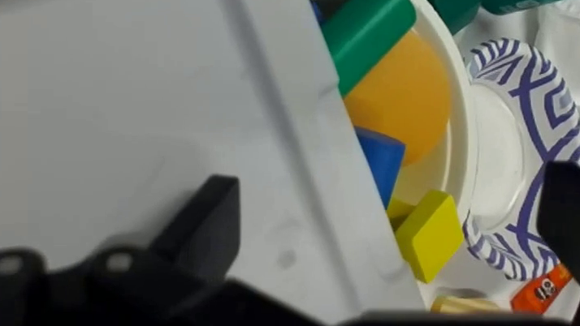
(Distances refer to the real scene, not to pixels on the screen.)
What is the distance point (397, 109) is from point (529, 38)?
0.22 metres

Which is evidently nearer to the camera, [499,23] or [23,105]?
[23,105]

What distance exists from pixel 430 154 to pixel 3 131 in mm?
214

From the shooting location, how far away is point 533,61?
1.317ft

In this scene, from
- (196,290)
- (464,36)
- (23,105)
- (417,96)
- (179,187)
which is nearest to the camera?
(196,290)

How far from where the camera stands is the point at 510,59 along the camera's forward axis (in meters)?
0.39

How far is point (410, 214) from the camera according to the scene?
0.857 feet

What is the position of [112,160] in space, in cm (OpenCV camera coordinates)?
(-4.5, -0.1, 15.0)

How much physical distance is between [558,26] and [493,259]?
205mm

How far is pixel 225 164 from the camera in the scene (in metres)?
0.17

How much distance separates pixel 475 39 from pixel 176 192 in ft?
1.02

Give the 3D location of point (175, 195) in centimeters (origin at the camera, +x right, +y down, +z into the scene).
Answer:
(-3.1, 0.8, 16.0)

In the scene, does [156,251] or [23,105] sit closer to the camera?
[156,251]

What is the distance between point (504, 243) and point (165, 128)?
11.89 inches

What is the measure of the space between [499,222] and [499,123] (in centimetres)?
6.8

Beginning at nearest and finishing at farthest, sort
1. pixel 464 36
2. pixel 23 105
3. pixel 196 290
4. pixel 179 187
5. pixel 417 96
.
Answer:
pixel 196 290
pixel 23 105
pixel 179 187
pixel 417 96
pixel 464 36

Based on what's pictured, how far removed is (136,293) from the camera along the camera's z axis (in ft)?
0.34

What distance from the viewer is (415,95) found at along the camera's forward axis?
290 millimetres

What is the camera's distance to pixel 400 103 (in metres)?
0.28

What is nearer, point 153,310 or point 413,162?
point 153,310

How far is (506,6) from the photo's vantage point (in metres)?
0.40

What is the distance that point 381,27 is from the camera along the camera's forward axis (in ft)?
0.83

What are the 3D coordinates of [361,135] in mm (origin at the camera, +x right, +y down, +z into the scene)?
(30, -12, 252)
